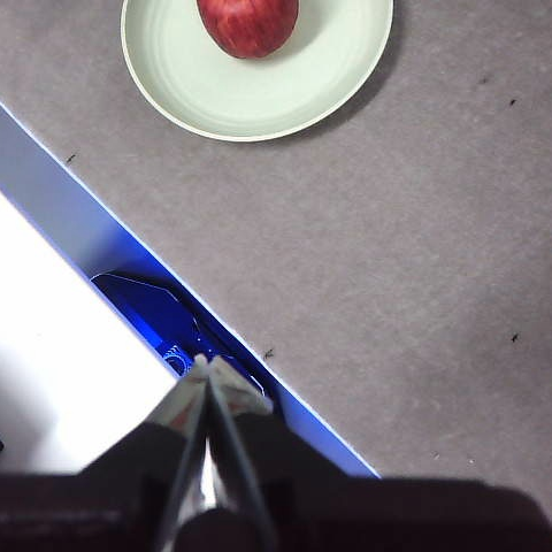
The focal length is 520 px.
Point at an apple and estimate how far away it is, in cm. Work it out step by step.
Pixel: (247, 22)
Endpoints: (206, 29), (292, 29)
Apparent size = 292 - 206 = 86 px
True size ~ 6.1 cm
Distance = focal length * true size / apparent size = 520 * 6.1 / 86 = 36.9 cm
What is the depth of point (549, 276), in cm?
35.0
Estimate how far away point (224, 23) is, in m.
0.35
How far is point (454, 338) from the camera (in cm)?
35.4
